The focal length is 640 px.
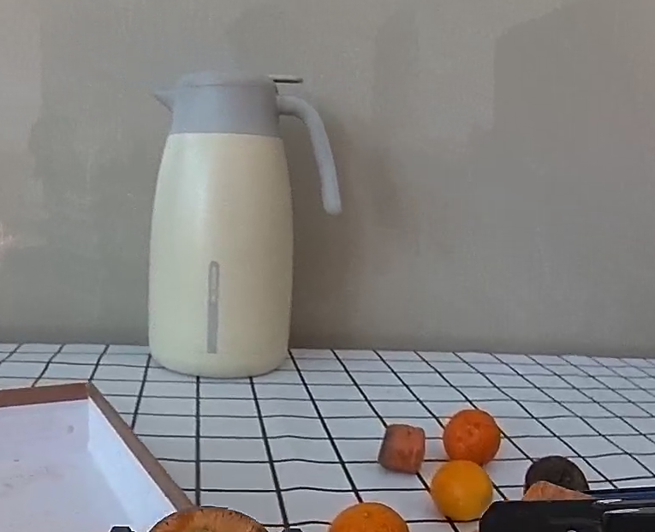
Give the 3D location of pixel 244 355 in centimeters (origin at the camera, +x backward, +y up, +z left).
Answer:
(-55.4, -7.9, 7.3)

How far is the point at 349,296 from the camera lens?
0.711 m

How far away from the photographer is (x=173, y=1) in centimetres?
64.5

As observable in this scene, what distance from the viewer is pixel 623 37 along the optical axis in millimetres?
745

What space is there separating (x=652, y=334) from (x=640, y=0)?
1.471 feet

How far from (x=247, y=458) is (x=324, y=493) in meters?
0.065

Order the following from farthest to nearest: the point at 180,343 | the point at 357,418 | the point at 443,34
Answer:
the point at 443,34 → the point at 180,343 → the point at 357,418

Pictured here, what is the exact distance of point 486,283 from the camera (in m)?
0.741

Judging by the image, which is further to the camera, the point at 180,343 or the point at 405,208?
the point at 405,208

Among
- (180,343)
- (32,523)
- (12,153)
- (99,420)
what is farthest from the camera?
(12,153)

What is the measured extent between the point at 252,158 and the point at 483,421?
291mm

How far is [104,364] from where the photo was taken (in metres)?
0.569

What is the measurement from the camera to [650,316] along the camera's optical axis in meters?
0.791

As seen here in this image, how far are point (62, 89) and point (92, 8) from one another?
9.7 centimetres

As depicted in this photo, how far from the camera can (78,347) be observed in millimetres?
614

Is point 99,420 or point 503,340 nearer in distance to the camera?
point 99,420

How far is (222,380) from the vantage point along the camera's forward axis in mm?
554

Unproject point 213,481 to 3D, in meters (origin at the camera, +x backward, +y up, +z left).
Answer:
(-0.359, -0.127, 0.066)

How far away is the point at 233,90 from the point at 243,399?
0.264m

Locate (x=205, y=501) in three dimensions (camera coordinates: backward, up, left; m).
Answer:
(-0.335, -0.131, 0.066)

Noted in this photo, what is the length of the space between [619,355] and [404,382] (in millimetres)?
377

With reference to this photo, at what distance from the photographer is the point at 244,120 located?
1.791ft

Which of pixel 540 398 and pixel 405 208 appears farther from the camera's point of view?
pixel 405 208
